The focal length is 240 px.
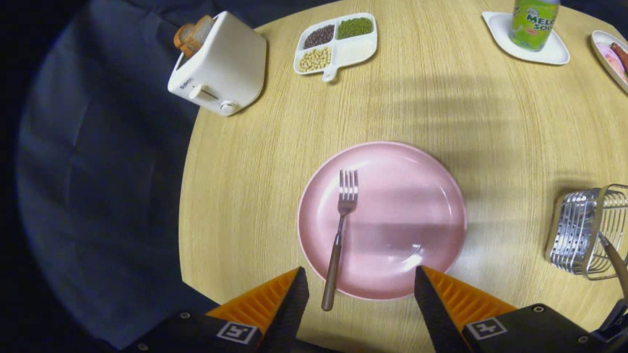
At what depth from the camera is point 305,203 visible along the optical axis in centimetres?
30.8

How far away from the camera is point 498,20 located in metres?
0.213

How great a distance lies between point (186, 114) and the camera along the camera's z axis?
82.7 centimetres

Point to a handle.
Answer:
(617,269)

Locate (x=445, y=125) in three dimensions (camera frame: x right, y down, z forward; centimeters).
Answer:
(16.1, -7.4, 25.6)

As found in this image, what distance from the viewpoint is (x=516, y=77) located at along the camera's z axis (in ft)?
0.675

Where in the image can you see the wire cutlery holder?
(595, 230)

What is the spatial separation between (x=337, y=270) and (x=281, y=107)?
0.317 meters

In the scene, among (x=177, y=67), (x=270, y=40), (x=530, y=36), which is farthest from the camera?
(x=270, y=40)

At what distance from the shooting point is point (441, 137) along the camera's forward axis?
0.840 feet

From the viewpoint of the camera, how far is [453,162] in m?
0.244

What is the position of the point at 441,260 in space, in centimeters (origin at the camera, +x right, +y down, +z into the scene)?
(13.6, 10.7, 21.6)

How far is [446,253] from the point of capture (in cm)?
21.5

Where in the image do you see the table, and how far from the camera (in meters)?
(238, 197), 0.419 meters

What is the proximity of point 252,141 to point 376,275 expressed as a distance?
32.9cm

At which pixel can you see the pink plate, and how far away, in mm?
[412, 197], 258 mm

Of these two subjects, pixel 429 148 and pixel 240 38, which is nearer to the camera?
pixel 429 148

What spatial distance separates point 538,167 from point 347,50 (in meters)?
0.349

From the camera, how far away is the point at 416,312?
0.231 metres

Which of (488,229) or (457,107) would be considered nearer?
(488,229)

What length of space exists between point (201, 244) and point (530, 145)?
614mm
